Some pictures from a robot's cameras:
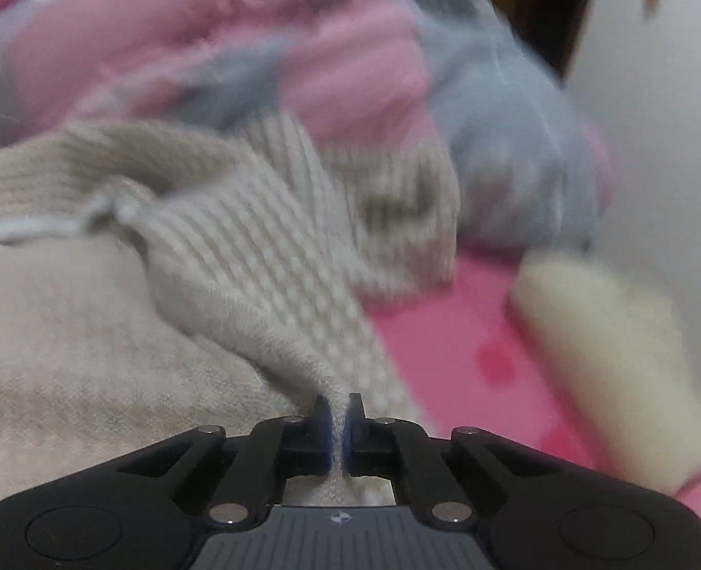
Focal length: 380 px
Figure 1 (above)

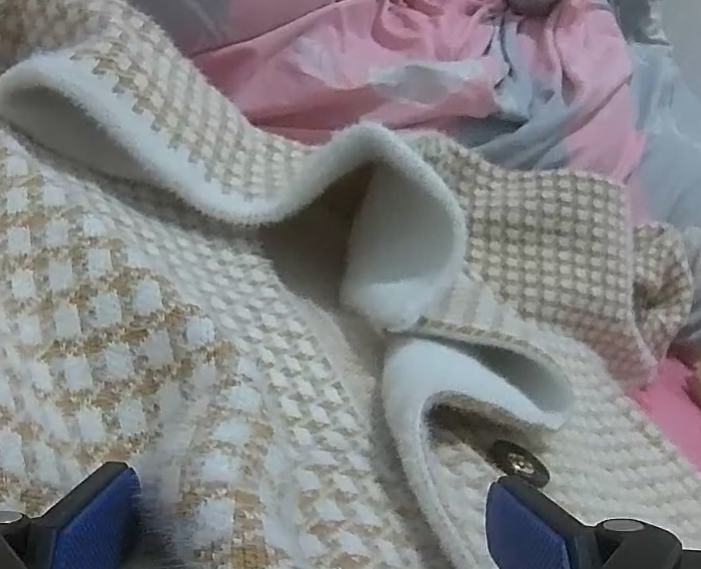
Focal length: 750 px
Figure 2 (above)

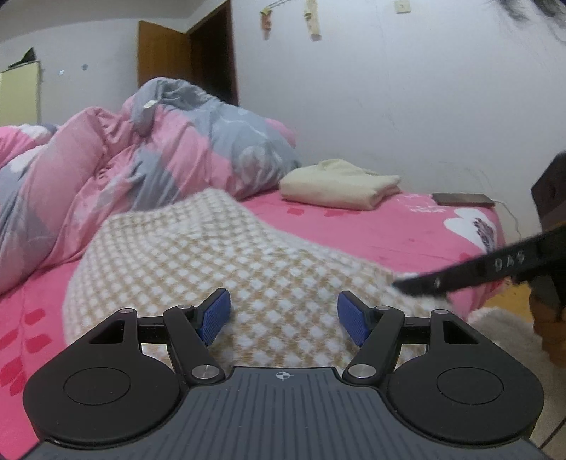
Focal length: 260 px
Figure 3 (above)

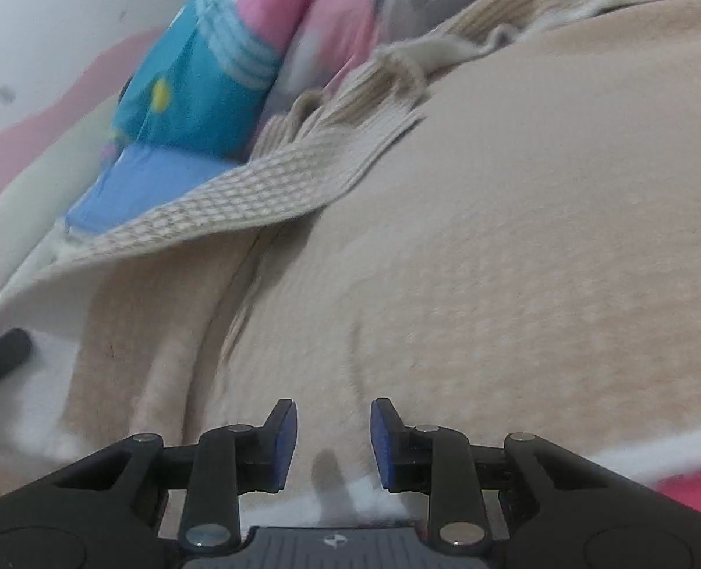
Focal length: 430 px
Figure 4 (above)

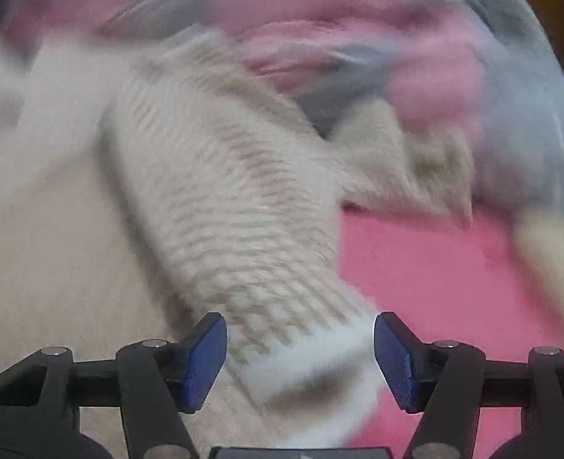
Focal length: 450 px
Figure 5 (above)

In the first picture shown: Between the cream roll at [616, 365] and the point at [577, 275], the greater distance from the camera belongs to the point at [577, 275].
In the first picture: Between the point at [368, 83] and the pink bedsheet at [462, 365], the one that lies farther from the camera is the point at [368, 83].
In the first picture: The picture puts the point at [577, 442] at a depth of 0.202 m.
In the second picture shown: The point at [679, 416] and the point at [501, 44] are 0.375 m apart.
